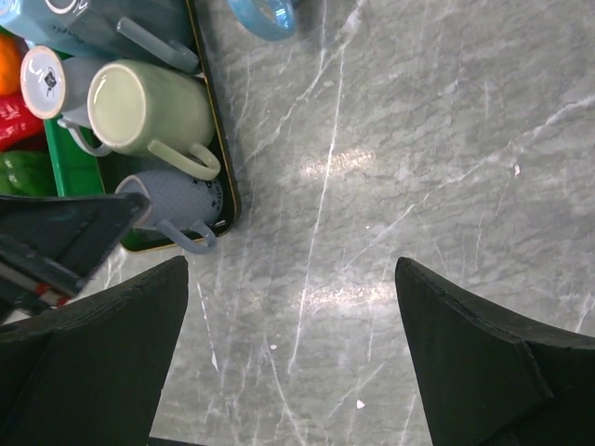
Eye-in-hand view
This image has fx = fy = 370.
(1) Discarding the one that sits higher in the picture, which of the pale green mug at column 147, row 109 or the grey mug at column 187, row 203 is kept?
Solution: the grey mug
(2) Which direction, left or right, in the camera's frame, would you tell someone to slide the grey mug at column 187, row 203 so it sits level with the gripper side to side?
Solution: right
